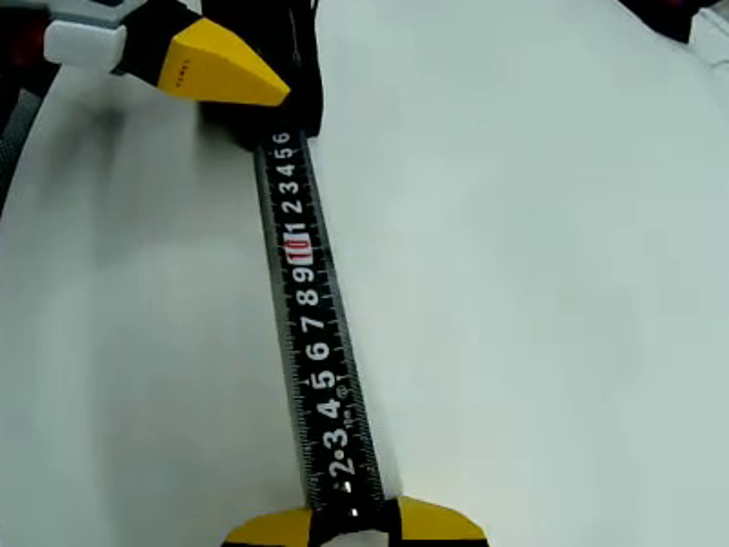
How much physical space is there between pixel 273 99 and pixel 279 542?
14.5 cm

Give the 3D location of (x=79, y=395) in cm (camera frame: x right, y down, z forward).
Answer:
(-12.8, 5.1, 13.1)

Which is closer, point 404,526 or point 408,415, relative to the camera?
point 404,526

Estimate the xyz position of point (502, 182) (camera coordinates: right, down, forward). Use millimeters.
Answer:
(64, -43, 168)

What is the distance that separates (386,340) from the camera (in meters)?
0.141

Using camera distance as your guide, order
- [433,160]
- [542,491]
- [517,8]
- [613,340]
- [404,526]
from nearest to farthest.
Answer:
[404,526] < [542,491] < [613,340] < [433,160] < [517,8]

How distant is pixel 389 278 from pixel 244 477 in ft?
0.309

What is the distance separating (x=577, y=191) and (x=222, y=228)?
16.8 cm

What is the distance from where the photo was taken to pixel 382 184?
167 millimetres

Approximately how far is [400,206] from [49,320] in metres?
0.180

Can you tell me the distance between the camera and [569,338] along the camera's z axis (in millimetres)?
141

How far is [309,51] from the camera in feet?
0.483

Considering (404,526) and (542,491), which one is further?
(542,491)

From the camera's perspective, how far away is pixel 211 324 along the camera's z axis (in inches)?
5.66

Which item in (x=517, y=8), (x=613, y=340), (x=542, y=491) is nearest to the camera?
(x=542, y=491)

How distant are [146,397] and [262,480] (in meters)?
0.059

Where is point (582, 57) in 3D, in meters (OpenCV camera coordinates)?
(0.157, -0.161, 0.215)

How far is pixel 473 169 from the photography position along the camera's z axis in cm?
17.0

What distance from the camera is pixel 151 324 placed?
0.472 feet

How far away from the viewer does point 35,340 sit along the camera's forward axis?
0.140m

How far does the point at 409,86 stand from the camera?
191 mm

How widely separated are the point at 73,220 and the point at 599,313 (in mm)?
265

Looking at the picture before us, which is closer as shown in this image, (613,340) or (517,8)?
(613,340)
